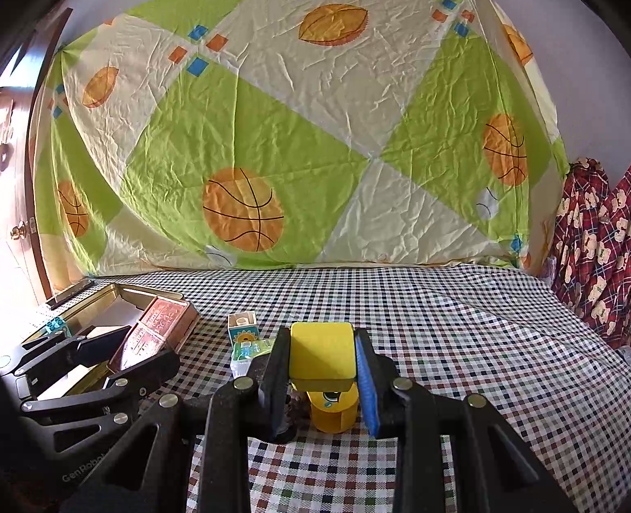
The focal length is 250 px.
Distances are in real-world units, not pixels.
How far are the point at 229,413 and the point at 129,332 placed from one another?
133 mm

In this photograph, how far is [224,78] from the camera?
361mm

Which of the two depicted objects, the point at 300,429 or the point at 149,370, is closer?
the point at 149,370

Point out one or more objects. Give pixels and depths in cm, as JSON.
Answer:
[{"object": "yellow block", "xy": [321, 350], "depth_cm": 10.5}]

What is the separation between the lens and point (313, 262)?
477 mm

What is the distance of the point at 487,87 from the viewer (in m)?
0.345

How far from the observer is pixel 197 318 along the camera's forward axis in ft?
0.527

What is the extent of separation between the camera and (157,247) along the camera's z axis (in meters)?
0.487

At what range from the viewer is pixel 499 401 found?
0.514 ft

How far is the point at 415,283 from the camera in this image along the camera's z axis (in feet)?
1.314

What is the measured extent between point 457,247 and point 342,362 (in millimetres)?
447

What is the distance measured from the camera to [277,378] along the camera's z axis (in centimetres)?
8.1

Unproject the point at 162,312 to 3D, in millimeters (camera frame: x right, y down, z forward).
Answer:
(-109, 38, 151)

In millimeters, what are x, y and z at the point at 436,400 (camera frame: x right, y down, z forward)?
(41, 48, 67)

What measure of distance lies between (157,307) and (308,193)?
327 mm

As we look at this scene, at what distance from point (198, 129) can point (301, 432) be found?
0.486m

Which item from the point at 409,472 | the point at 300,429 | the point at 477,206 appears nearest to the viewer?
the point at 409,472

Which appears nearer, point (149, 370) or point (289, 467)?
point (149, 370)
